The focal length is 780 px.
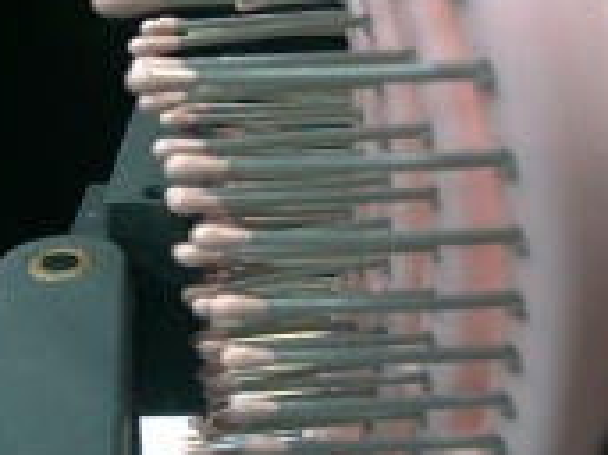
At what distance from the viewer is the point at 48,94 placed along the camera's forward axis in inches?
47.84

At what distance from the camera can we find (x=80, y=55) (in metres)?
1.24

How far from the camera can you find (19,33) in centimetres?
116.2

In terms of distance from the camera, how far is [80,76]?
1.24 metres

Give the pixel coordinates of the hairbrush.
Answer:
(503, 90)
